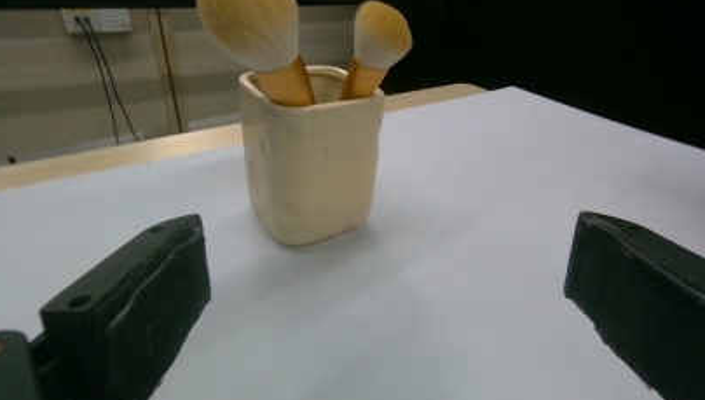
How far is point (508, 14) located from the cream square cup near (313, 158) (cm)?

The distance separating point (508, 14) and the cream square cup near (313, 158) is roughly 124.3 centimetres.

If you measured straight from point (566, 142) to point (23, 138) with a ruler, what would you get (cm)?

The segment joining point (566, 142) and point (23, 138) has a length of 143.4 centimetres.

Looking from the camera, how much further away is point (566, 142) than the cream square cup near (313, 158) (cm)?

The range offset of point (566, 142) beyond the cream square cup near (313, 158) is 24.7 centimetres.

